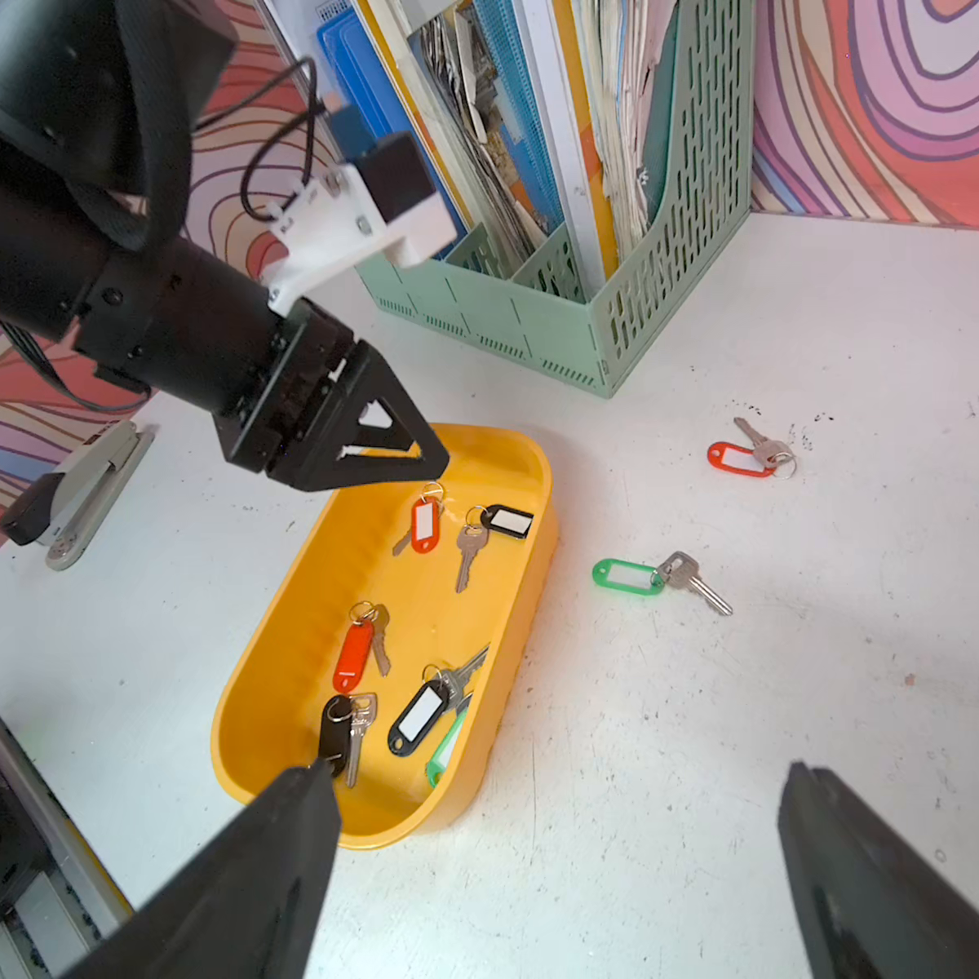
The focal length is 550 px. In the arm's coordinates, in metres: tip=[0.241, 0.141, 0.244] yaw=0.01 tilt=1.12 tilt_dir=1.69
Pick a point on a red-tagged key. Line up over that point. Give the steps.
Red-tagged key: pixel (356, 644)
Where the gripper would land: (667, 890)
Gap right in the image ≈ -0.208 m
Gap up in the image ≈ 0.136 m
Image right, in the arm's axes = (cos(yaw), sin(yaw)) = (cos(0.01), sin(0.01)) = (1.000, 0.010)
Image up, in the arm's axes = (-sin(yaw), cos(yaw)) = (-0.010, 1.000)
Move = gap right · image right + gap up · image up = -0.208 · (1.000, 0.010) + 0.136 · (-0.010, 1.000) = (-0.209, 0.134) m
New position = tip + move = (0.241, 0.141) + (-0.209, 0.134) = (0.032, 0.275) m
Distance to move = √((-0.209)² + 0.134²) = 0.248 m
Lined up already (within 0.02 m)? 0.248 ≥ 0.02, so no
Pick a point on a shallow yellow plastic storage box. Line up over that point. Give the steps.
Shallow yellow plastic storage box: pixel (345, 569)
Where the gripper would land: (667, 890)
Gap right in the image ≈ -0.217 m
Gap up in the image ≈ 0.183 m
Image right, in the arm's axes = (cos(yaw), sin(yaw)) = (cos(0.01), sin(0.01)) = (1.000, 0.010)
Image up, in the arm's axes = (-sin(yaw), cos(yaw)) = (-0.010, 1.000)
Move = gap right · image right + gap up · image up = -0.217 · (1.000, 0.010) + 0.183 · (-0.010, 1.000) = (-0.219, 0.181) m
New position = tip + move = (0.241, 0.141) + (-0.219, 0.181) = (0.022, 0.322) m
Distance to move = √((-0.219)² + 0.181²) = 0.284 m
Lined up already (within 0.02 m)? 0.284 ≥ 0.02, so no
